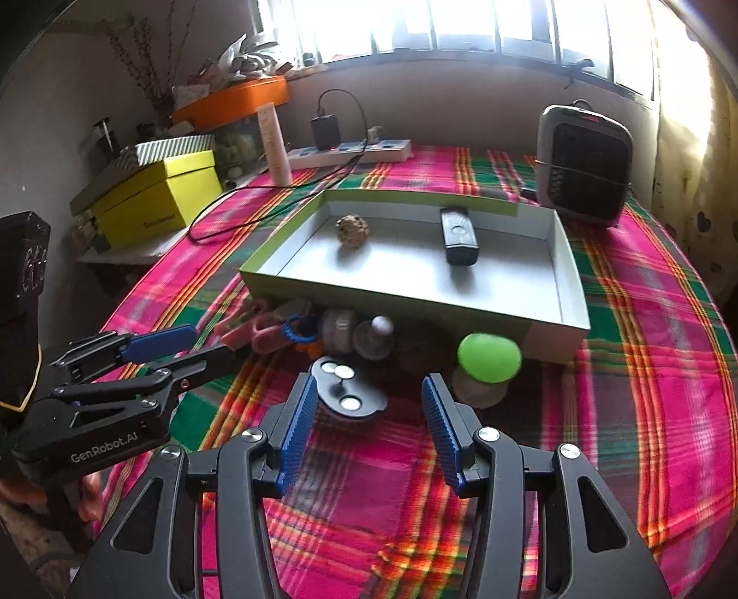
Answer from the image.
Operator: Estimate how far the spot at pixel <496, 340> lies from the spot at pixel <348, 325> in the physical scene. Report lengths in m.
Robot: 0.083 m
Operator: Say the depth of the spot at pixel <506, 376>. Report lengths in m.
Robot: 0.122 m
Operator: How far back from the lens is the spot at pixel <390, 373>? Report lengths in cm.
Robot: 16.7 cm
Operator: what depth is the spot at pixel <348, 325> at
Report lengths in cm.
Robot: 16.4 cm
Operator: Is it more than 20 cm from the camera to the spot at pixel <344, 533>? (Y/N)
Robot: N
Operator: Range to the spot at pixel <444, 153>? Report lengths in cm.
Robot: 45.6 cm
